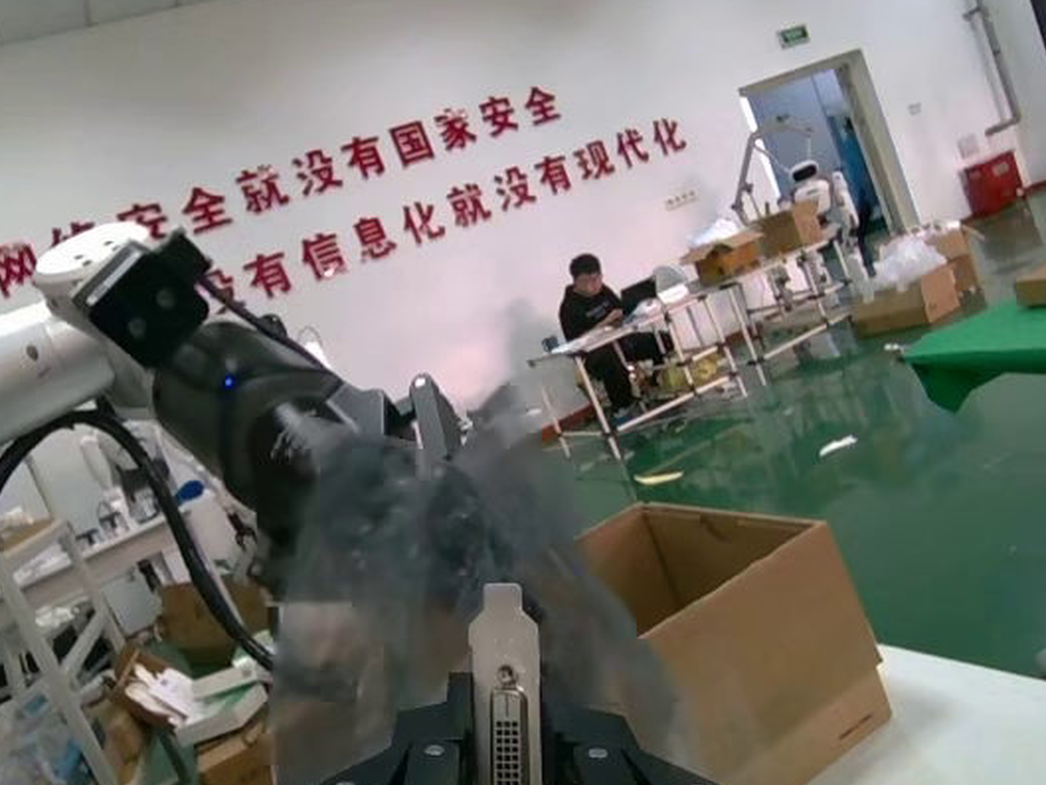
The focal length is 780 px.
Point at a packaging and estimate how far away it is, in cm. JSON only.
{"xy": [744, 600], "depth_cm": 54.4}
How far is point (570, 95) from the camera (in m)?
5.494
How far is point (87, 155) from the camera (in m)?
4.542
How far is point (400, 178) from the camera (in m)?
5.119
